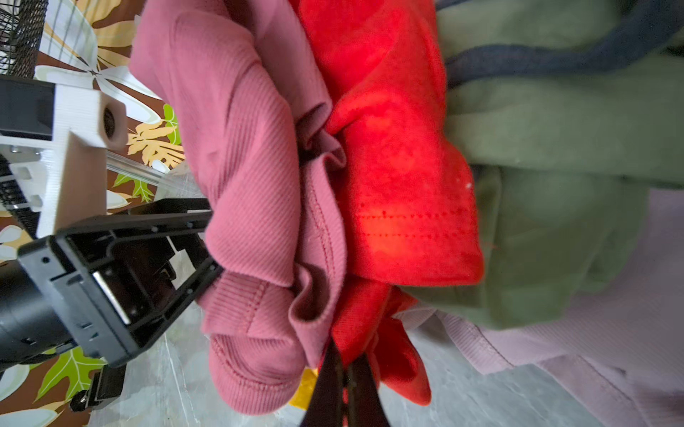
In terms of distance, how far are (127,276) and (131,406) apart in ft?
1.77

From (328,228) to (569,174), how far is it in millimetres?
78

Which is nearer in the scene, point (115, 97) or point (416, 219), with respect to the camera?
point (416, 219)

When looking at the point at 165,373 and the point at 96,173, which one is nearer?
the point at 96,173

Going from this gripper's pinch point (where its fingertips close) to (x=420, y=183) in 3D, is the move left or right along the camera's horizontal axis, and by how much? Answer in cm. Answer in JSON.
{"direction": "right", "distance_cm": 2.5}

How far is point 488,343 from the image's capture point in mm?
149

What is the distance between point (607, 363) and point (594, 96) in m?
0.12

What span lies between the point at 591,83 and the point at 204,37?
0.12 meters

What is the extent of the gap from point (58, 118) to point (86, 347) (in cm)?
11.9

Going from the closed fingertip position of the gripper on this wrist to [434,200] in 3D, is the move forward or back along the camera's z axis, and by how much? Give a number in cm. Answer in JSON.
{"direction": "back", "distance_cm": 2.4}

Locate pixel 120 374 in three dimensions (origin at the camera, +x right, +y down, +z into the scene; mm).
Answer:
(-470, 323, 510)

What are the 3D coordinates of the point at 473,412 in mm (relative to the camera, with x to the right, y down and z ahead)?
(87, 123, 157)

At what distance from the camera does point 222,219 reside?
8.2 centimetres

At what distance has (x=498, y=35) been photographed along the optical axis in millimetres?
85

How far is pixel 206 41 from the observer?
3.13 inches

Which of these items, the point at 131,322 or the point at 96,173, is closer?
the point at 131,322

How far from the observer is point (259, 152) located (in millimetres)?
78

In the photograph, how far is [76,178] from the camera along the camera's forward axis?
144 millimetres

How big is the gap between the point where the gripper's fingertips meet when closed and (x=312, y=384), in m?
0.16

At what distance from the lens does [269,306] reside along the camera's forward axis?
87mm

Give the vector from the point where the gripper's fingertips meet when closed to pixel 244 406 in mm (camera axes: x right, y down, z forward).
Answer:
(-38, 23, 2)

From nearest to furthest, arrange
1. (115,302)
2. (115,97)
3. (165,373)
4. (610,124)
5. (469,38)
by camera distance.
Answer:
(610,124)
(469,38)
(115,302)
(165,373)
(115,97)

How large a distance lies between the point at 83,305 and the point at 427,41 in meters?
0.18

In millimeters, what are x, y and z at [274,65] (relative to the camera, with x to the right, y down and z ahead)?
(-25, -52, 90)

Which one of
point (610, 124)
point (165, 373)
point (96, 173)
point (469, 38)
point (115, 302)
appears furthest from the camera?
point (165, 373)

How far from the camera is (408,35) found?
7.8cm

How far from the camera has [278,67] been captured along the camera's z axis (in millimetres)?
89
